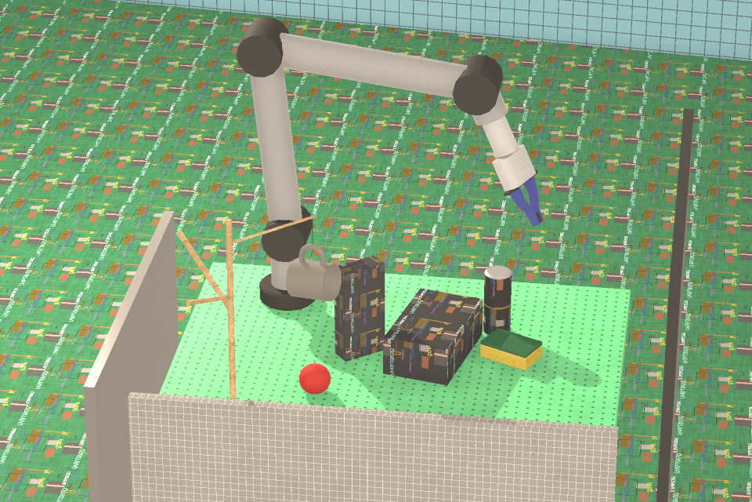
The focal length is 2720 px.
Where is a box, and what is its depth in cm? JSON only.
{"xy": [360, 309], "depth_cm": 518.5}
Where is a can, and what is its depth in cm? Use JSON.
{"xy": [497, 299], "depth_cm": 526.3}
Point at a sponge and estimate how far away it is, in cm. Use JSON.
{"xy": [511, 349], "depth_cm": 519.2}
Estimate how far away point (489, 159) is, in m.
7.481
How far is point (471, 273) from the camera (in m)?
6.883
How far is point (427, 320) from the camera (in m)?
5.200
